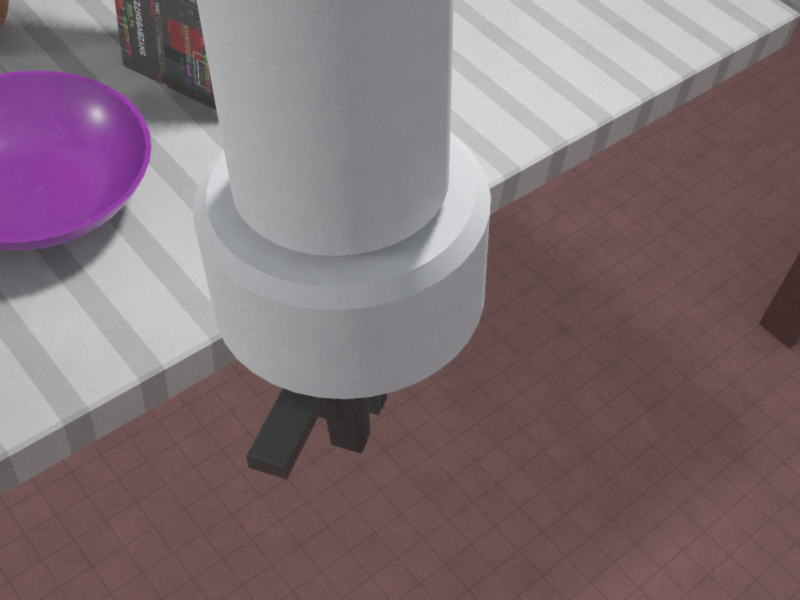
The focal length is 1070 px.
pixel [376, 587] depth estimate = 1.331 m
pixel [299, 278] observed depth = 0.228 m
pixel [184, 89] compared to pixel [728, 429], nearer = Pixel [184, 89]
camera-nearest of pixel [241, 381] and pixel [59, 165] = Pixel [59, 165]
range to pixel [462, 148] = 0.257 m
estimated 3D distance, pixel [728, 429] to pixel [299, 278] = 1.405 m
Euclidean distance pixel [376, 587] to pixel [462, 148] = 1.146 m
